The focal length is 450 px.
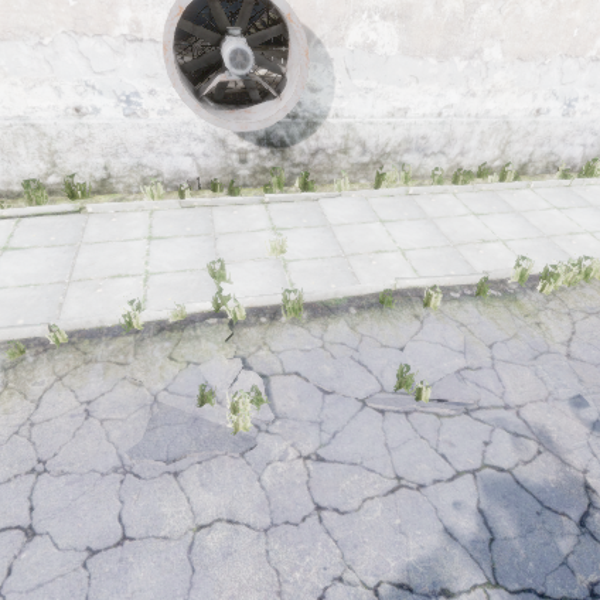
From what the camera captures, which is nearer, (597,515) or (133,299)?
(597,515)

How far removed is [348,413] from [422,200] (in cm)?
567

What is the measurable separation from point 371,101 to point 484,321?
16.4ft

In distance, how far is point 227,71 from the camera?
7.89 m

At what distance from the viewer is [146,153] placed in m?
8.52

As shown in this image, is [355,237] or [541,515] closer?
[541,515]

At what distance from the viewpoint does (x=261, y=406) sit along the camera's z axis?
16.3ft

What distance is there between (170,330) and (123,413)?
1289 mm

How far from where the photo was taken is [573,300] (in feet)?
21.4

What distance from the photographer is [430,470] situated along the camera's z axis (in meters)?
4.39

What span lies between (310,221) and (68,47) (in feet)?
14.8

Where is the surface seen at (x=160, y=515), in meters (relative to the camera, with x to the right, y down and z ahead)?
(-1.17, 1.87, 4.15)

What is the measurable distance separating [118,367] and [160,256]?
2283 mm

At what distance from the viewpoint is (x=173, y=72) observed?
7197mm

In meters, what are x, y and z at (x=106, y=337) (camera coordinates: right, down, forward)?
(-2.30, 0.45, 5.89)

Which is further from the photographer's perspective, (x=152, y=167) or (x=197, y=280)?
(x=152, y=167)

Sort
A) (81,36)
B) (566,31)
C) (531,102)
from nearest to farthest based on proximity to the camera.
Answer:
(81,36) < (566,31) < (531,102)

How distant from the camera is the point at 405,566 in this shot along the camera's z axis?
12.2 ft

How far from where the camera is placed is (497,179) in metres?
9.77

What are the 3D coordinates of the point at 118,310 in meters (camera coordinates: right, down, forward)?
(-2.32, 0.13, 6.28)

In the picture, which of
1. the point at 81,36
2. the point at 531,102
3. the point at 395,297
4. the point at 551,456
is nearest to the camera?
the point at 551,456

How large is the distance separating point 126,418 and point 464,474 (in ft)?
11.4

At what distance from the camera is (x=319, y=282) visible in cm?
682
